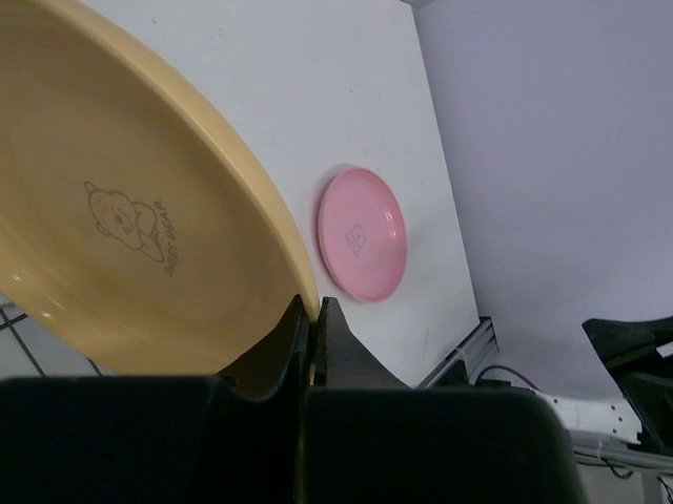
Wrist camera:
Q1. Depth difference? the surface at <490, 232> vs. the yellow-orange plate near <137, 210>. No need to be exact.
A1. 75 centimetres

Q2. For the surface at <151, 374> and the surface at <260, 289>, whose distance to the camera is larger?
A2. the surface at <151, 374>

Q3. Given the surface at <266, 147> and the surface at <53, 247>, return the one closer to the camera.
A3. the surface at <53, 247>

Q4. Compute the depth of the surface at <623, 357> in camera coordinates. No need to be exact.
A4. 41 centimetres

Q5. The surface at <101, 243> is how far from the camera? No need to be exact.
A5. 19 centimetres

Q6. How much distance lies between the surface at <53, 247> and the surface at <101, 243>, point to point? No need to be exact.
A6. 3 centimetres

